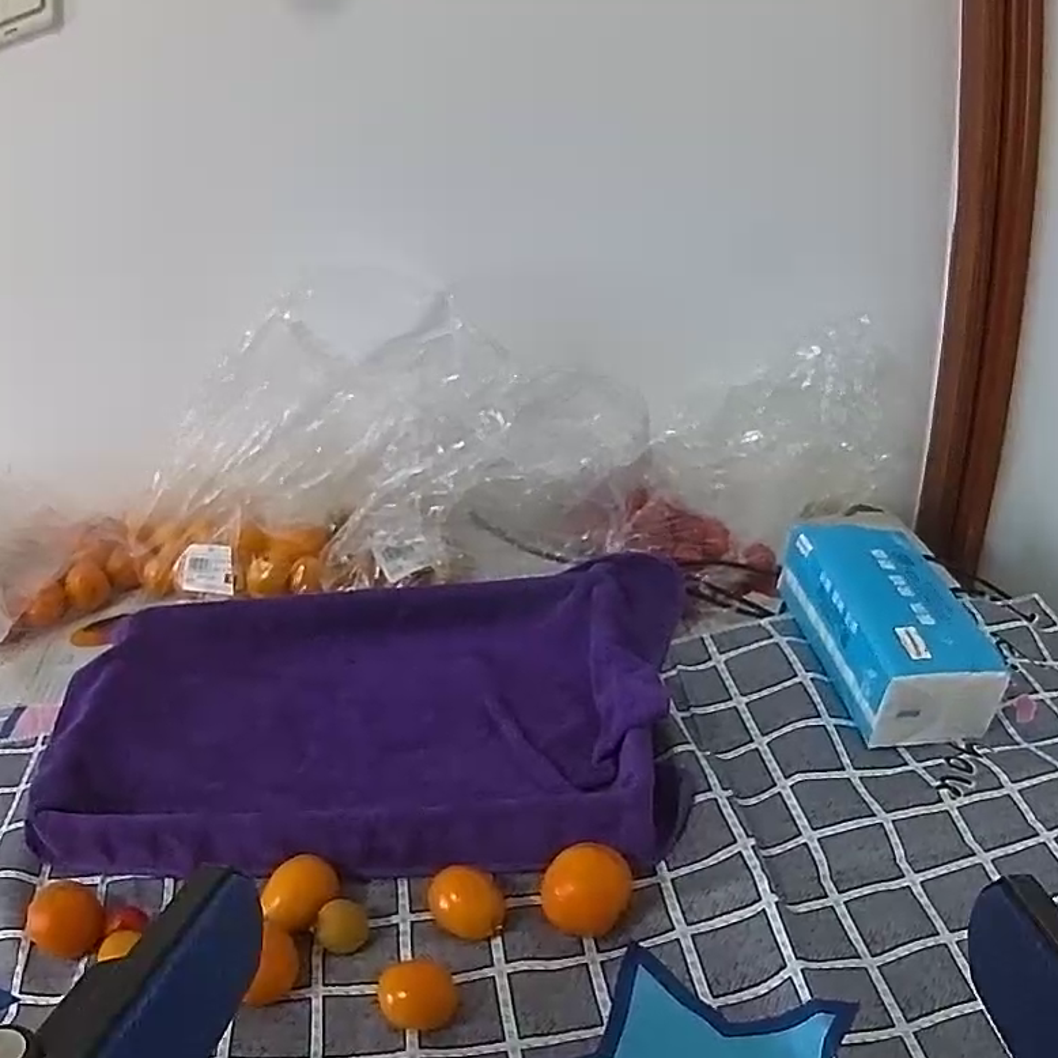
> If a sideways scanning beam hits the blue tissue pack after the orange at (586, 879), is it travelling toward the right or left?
right
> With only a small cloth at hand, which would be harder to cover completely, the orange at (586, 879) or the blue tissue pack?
the blue tissue pack
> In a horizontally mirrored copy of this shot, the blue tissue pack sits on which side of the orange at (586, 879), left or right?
left
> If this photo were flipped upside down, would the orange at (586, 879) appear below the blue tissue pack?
no
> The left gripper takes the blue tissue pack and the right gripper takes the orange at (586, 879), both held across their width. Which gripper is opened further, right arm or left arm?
left arm
